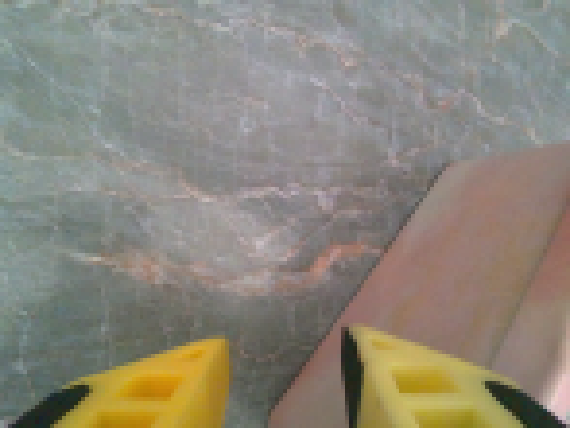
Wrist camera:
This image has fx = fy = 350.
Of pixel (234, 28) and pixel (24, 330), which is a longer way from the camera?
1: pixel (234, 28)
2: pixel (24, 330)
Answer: 1
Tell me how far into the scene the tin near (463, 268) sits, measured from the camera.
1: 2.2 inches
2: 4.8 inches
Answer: 2
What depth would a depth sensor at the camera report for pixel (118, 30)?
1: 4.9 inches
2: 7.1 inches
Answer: 1
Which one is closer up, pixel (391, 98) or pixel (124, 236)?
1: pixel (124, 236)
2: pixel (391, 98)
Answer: 1
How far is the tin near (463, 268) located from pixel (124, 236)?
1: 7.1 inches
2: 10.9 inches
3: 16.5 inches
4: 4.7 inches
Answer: 4
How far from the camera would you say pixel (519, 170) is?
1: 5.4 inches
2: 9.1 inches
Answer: 1
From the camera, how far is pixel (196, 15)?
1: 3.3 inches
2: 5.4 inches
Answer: 2
